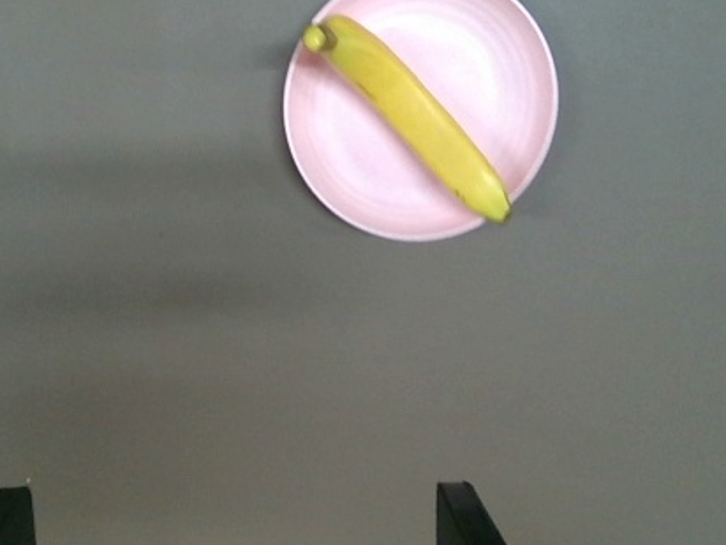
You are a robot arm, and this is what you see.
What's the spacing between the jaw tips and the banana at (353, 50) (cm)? 36.7
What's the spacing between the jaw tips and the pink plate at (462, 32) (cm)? 41.9
